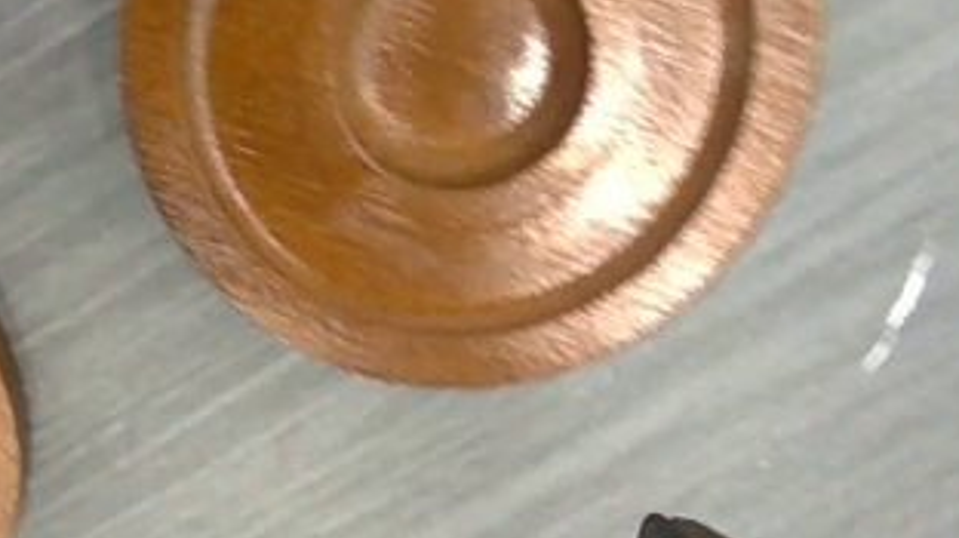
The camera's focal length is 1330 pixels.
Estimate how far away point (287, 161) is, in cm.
21.5
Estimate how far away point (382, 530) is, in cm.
25.0
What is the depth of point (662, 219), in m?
0.218
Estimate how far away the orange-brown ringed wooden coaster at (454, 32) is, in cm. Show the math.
Real size ≈ 10.8 cm
Edges: (124, 32), (819, 32)
Size in the image = 819 - 124 = 695 px
Distance from the camera = focal length × real size / size in the image = 1330 × 10.8 / 695 = 20.7 cm
